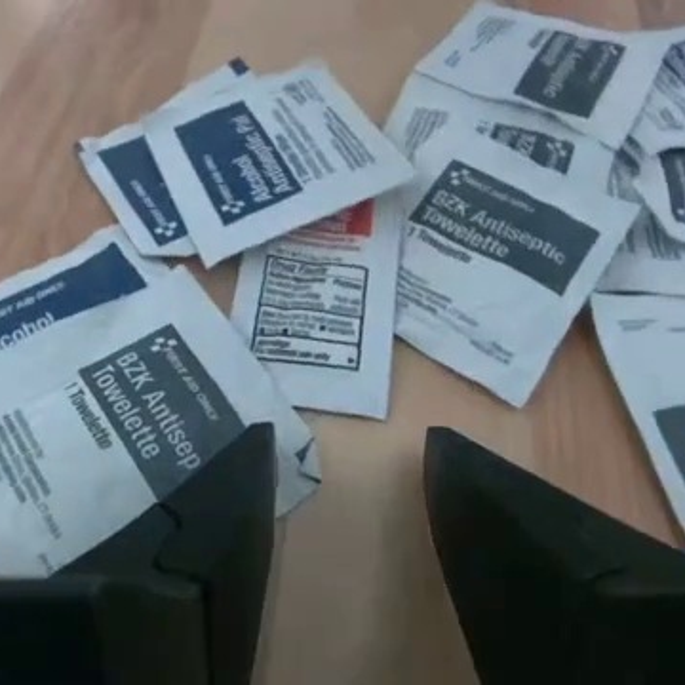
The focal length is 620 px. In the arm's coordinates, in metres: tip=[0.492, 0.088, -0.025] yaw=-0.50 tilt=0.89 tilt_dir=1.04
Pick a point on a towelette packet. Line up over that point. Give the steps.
Towelette packet: at (105, 442)
Where the gripper would land: (351, 449)
Gap right in the image ≈ -0.043 m
Gap up in the image ≈ -0.001 m
Image right, in the arm's axes = (cos(yaw), sin(yaw)) = (cos(-0.50), sin(-0.50)) = (0.878, -0.479)
Image up, in the arm's axes = (-sin(yaw), cos(yaw)) = (0.479, 0.878)
Move = gap right × image right + gap up × image up = -0.043 × (0.878, -0.479) + (-0.001) × (0.479, 0.878) = (-0.038, 0.020) m
Goal = tip + move = (0.492, 0.088) + (-0.038, 0.020) = (0.454, 0.108) m
Distance to move = √((-0.038)² + 0.020²) = 0.043 m
Lined up already (within 0.02 m)? 0.043 ≥ 0.02, so no
